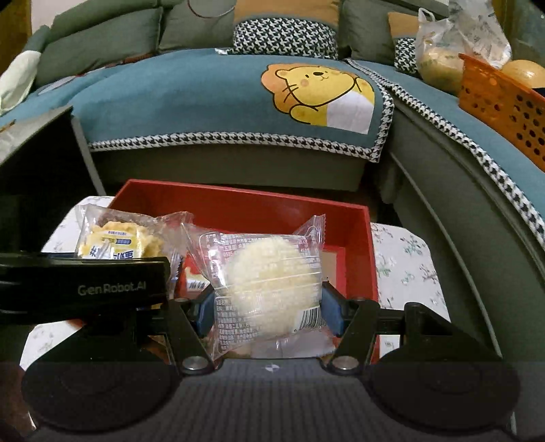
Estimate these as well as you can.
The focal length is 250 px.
Q1. Where in the image can you see a pale round pastry? (Use n/a if it's out of view.)
A1. column 273, row 282

Q2. In terms of depth, which comes first from the camera: point column 201, row 84 or point column 327, row 425? Reply in plain English.
A2. Point column 327, row 425 is closest.

Q3. Give a pixel on a red box, and its distance along the optical axis in inches. (Use n/a if it's out of view.)
A3. column 238, row 201, 11 inches

Q4. What is the depth value of point column 260, row 159? No need to be exact. Reply in plain English.
A4. It's 21 inches away.

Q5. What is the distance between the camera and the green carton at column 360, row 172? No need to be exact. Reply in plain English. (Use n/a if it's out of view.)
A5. n/a

